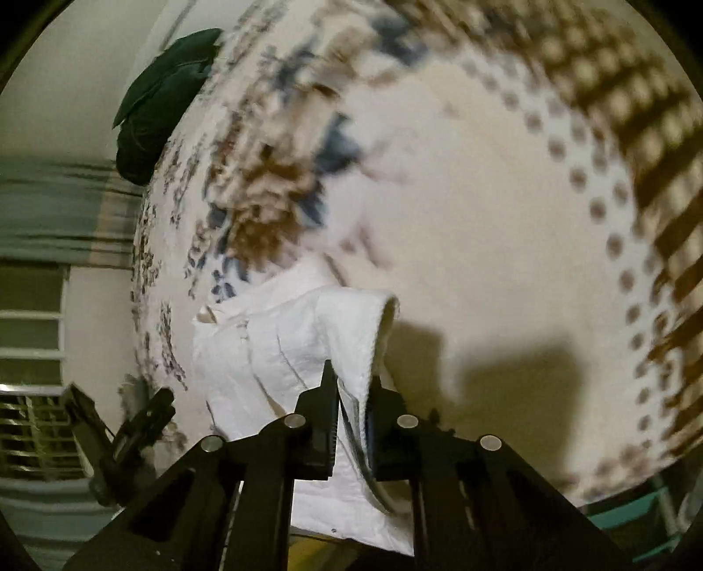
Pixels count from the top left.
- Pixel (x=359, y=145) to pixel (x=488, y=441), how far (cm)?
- around 23.2 centimetres
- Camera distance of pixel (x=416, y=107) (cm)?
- around 17.8 centimetres
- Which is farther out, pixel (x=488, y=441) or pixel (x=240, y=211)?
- pixel (x=240, y=211)
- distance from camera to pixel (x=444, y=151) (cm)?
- around 16.7 centimetres
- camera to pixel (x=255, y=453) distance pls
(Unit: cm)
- around 6.5 centimetres
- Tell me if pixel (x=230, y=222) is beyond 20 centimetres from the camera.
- yep
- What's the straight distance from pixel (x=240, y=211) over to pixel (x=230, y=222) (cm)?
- around 2.9 centimetres
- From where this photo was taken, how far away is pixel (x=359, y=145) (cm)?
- around 21.2 centimetres
